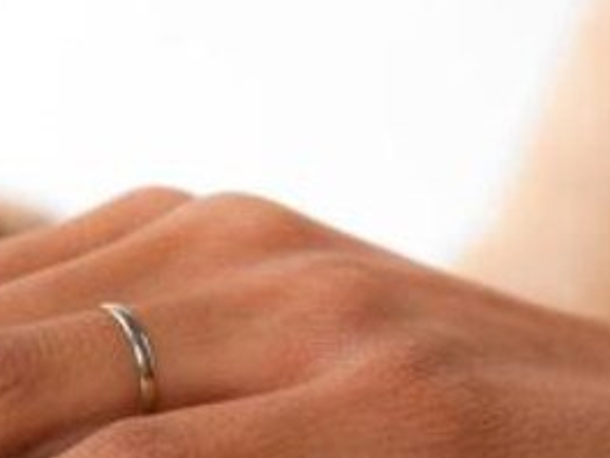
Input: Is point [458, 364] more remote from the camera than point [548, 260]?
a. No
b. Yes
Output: a
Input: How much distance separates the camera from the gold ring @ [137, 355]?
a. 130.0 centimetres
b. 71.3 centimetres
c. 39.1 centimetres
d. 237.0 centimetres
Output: b
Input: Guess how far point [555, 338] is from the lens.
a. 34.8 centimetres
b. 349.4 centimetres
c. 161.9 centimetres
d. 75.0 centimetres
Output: d
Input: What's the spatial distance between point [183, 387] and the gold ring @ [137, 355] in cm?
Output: 1.0 centimetres.
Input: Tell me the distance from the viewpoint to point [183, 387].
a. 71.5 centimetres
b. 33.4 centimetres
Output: a
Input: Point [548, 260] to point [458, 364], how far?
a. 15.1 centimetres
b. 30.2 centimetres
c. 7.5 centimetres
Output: b
